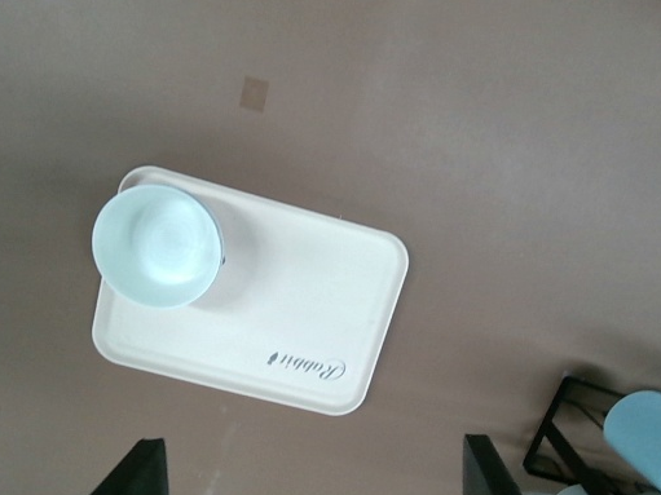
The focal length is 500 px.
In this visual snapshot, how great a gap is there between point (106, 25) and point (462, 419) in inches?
22.23

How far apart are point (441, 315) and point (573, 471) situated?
8.14 inches

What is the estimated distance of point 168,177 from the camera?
1.693ft

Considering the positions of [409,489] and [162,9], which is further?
[409,489]

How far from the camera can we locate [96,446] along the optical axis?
58.7cm

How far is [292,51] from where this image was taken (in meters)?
0.491

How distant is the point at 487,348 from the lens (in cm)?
56.4

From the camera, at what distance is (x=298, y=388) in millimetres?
571

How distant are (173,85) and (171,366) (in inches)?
11.81

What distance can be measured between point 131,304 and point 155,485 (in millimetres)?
436

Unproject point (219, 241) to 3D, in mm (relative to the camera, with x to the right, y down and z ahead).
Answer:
(-104, -6, 476)

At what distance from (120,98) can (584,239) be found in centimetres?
50.3

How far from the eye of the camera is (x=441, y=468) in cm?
59.9

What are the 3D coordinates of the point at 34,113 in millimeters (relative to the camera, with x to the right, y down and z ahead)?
(-291, -132, 503)

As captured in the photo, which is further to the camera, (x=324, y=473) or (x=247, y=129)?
(x=324, y=473)

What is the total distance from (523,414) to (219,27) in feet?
1.768

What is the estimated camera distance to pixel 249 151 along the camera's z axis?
1.682 feet

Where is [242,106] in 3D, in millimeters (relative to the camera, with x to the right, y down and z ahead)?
(-87, -140, 503)

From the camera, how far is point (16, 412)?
57.7 cm

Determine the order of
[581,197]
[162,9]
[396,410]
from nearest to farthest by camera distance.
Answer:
[162,9], [581,197], [396,410]

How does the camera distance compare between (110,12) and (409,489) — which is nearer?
(110,12)

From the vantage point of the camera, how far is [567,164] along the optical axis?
1.696 ft

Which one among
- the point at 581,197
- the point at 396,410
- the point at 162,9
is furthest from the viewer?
the point at 396,410
